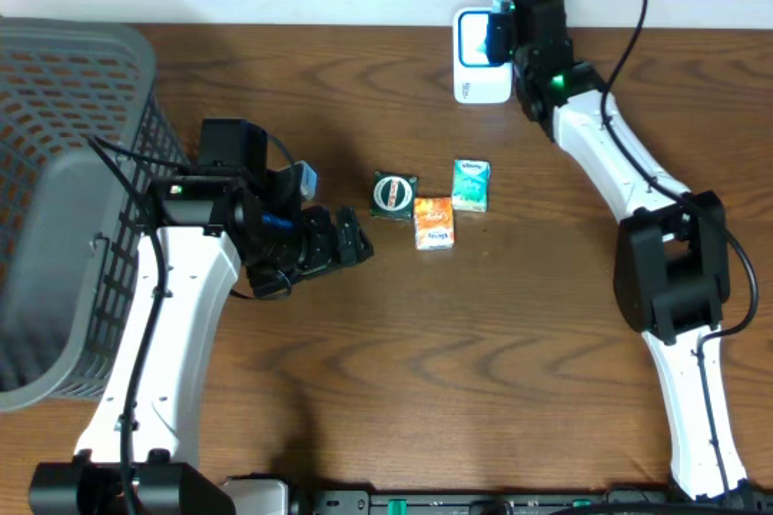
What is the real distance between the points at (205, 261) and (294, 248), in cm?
17.2
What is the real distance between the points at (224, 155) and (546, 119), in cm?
35.3
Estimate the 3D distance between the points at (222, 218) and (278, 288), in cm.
24.5
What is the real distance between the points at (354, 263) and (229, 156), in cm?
16.5
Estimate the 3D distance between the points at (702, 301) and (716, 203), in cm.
9.4
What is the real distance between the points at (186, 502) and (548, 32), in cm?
57.5
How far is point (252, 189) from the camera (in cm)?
61.7
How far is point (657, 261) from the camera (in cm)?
58.3
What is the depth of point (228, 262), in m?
0.51
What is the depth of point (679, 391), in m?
0.64
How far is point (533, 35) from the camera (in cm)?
72.8
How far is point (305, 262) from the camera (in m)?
0.67
